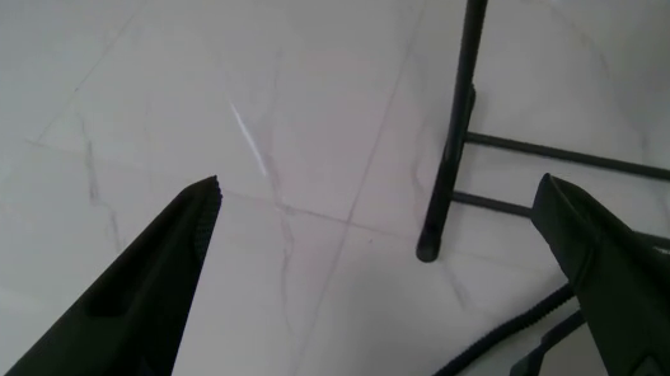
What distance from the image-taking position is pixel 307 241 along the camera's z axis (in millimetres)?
788

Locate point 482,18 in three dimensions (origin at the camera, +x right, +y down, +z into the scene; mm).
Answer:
(180, -206, 503)

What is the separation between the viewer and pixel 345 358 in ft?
2.233

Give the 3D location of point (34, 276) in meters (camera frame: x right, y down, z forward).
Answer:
(-0.596, 0.176, 0.823)

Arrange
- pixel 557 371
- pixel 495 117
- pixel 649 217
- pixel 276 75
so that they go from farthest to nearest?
pixel 276 75
pixel 495 117
pixel 649 217
pixel 557 371

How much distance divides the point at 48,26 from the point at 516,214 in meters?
1.331

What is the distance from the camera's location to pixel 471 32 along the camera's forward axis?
51.9 cm

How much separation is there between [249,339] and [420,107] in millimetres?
584

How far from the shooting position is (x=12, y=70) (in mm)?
1122

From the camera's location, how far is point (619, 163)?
766 mm

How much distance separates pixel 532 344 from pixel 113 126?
98.8 centimetres

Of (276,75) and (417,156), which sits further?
(276,75)

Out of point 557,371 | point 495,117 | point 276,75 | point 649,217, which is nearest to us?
point 557,371

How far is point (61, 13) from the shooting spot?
1217 mm

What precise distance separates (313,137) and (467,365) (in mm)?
533

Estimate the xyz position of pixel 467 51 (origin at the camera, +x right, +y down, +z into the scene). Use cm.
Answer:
(17.5, -18.0, 54.5)

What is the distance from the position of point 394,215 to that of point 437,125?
229mm

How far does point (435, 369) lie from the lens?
2.146 ft

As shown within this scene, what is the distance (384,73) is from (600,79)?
0.466m

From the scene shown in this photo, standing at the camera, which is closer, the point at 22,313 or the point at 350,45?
the point at 22,313

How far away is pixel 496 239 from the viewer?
74.2cm

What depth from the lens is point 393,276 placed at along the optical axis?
735mm

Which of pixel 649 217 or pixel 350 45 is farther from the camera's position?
pixel 350 45
